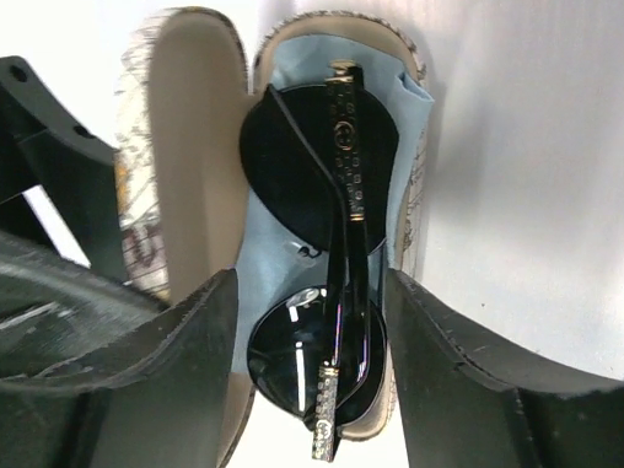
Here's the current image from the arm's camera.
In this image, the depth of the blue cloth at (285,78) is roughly 14.8 centimeters.
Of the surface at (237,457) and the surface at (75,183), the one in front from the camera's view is the surface at (75,183).
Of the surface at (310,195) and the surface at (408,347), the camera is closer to the surface at (408,347).
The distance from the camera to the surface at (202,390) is 10.4 centimeters.
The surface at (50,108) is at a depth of 19.3 centimeters.
